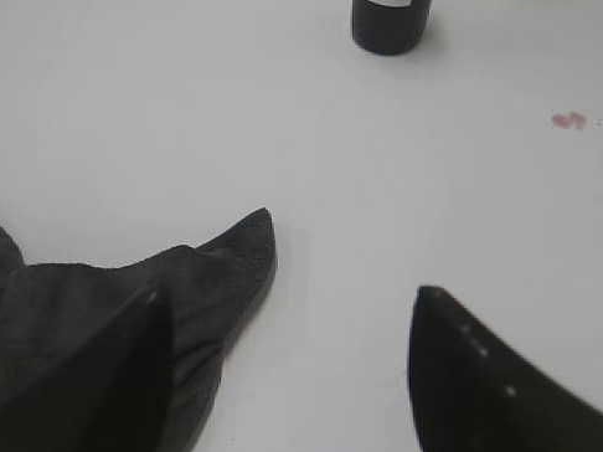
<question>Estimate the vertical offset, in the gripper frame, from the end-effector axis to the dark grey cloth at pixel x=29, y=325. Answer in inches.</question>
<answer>down 3.9 inches</answer>
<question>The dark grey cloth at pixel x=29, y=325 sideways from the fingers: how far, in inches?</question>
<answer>left 4.9 inches</answer>
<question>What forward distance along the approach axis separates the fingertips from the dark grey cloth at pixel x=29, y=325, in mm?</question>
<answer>about 149 millimeters</answer>
